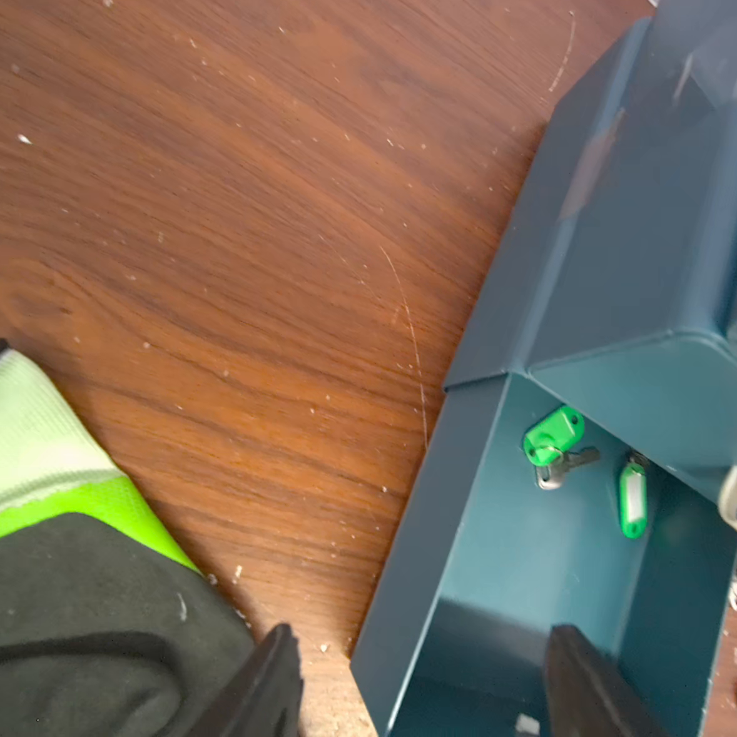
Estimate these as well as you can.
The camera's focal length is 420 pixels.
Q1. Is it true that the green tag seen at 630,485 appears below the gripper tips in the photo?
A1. No.

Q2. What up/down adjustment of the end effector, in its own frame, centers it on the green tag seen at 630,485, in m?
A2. For the arm to point straight at the green tag seen at 630,485, its up/down shift in the end effector's frame is 0.090 meters down.

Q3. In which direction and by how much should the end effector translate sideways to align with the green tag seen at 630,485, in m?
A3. 0.141 meters to the right, more or less.

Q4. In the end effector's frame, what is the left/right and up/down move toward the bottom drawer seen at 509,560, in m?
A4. The gripper should go 0.053 meters to the right and 0.107 meters down.

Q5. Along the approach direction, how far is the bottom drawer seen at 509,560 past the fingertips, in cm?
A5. Roughly 11.9 centimeters.

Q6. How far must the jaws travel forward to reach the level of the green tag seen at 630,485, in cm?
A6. Something like 16.3 centimeters.

